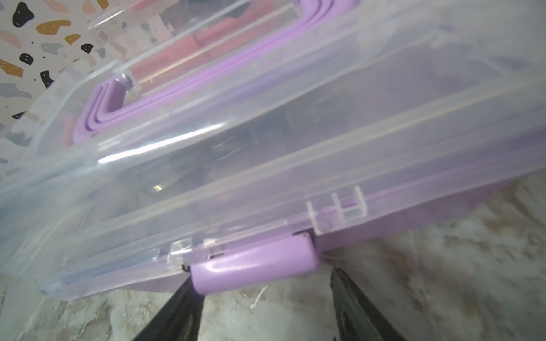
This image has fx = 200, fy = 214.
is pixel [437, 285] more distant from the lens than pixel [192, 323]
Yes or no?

Yes.

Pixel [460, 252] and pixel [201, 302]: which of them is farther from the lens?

It's pixel [460, 252].

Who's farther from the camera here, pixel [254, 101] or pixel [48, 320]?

Farther: pixel [48, 320]

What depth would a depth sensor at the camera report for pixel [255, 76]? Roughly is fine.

8 cm, roughly.

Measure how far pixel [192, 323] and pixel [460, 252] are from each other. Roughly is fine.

Just about 15 cm.

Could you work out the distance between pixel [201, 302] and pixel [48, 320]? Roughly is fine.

They're about 23 cm apart.

